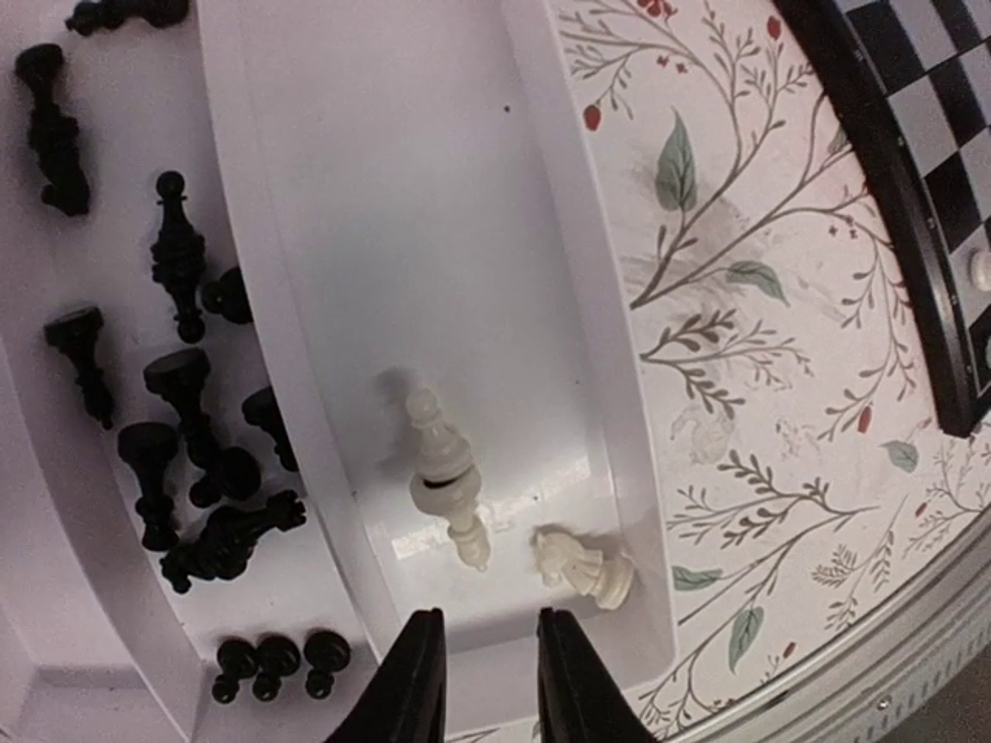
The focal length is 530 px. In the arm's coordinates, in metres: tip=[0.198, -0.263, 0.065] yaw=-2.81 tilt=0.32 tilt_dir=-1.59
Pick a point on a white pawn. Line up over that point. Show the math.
White pawn: at (445, 486)
Going straight down, the gripper lands at: (470, 514)
Gap right in the image ≈ -0.007 m
Gap up in the image ≈ 0.012 m
Image right, in the arm's axes = (cos(yaw), sin(yaw)) = (cos(-2.81), sin(-2.81)) = (-0.946, -0.326)
Image up, in the arm's axes = (-sin(yaw), cos(yaw)) = (0.326, -0.946)
Move = gap right · image right + gap up · image up = -0.007 · (-0.946, -0.326) + 0.012 · (0.326, -0.946) = (0.011, -0.009) m
New position = tip + move = (0.198, -0.263) + (0.011, -0.009) = (0.209, -0.272) m
Distance to move = √(0.011² + (-0.009)²) = 0.014 m
Already lined up (within 0.02 m)? 0.014 < 0.02, so yes
